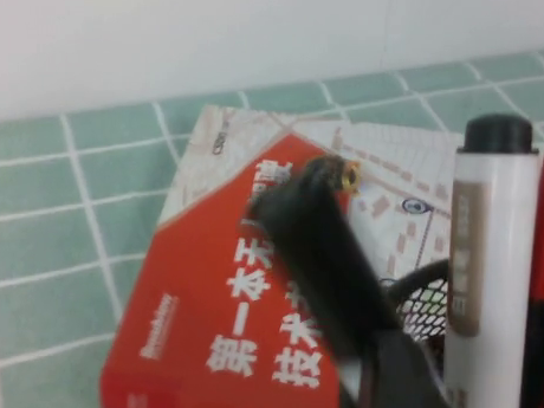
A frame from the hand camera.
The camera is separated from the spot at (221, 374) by 25.2 cm.
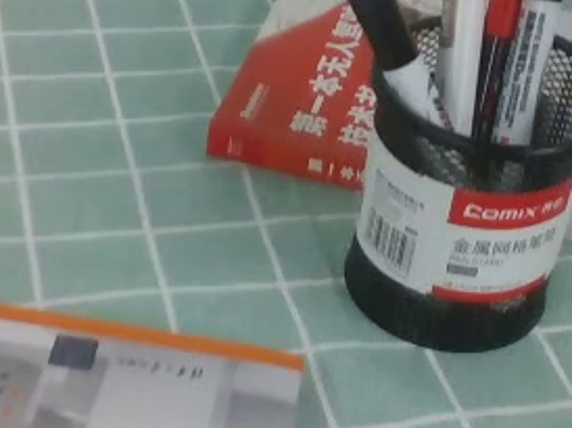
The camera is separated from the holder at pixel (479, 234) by 46.3 cm.
